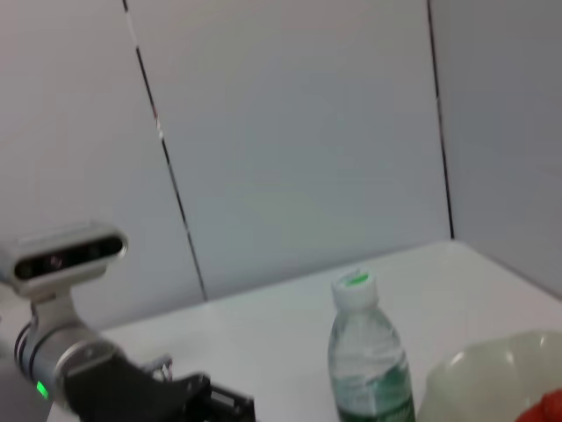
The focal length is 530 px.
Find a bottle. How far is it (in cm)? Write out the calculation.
Position in the image: (370, 373)
Opposite edges: (328, 354), (399, 343)
Size in the image = √((399 − 328)² + (354 − 343)²) = 72 px
Real size ≈ 5.3 cm
Depth = focal length × real size / size in the image = 530 × 5.3 / 72 = 39.0 cm
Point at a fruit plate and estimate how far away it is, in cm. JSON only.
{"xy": [496, 378], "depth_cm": 46.4}
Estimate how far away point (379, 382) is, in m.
0.379
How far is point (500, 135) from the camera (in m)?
0.659
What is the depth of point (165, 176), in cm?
76.0
